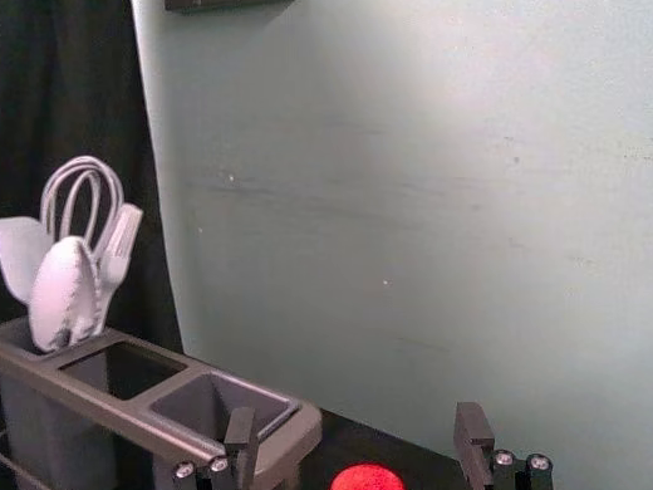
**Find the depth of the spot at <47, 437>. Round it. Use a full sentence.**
The z-distance from the camera to the spot at <47, 437> is 0.30 m.

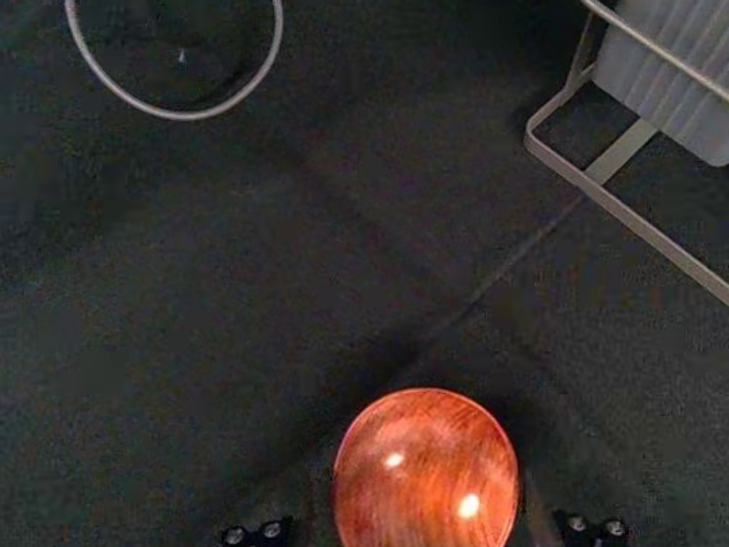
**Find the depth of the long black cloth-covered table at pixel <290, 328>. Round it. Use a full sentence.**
The z-distance from the camera to the long black cloth-covered table at pixel <290, 328> is 0.22 m.

